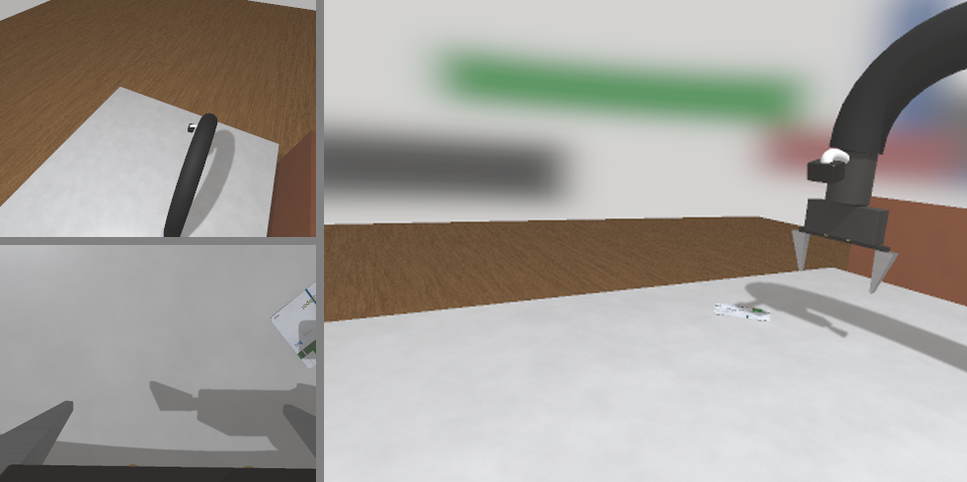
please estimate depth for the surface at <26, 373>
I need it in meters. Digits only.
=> 0.231
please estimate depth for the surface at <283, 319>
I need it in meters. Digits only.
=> 0.217
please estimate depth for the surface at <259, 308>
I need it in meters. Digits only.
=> 0.215
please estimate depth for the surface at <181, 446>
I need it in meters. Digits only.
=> 0.251
